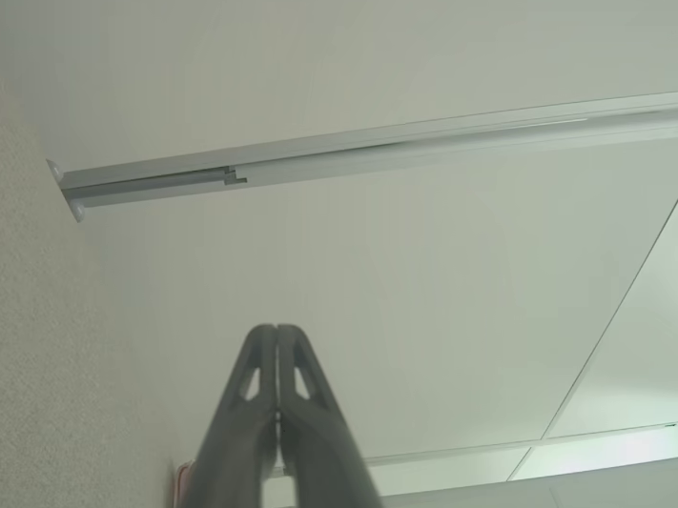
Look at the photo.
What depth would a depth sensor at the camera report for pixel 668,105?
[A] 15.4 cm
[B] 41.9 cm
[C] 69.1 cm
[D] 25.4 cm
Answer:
[C] 69.1 cm
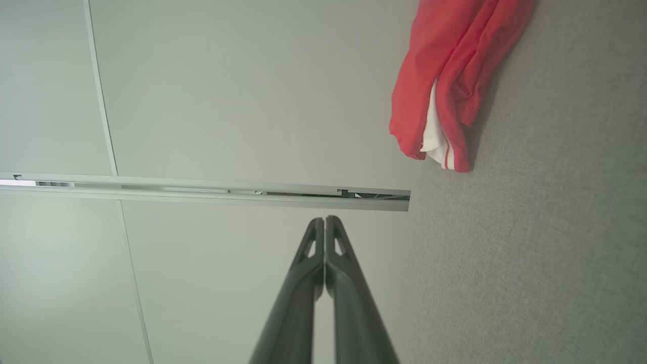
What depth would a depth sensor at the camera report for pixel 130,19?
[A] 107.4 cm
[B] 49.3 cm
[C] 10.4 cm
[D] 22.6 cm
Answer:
[B] 49.3 cm
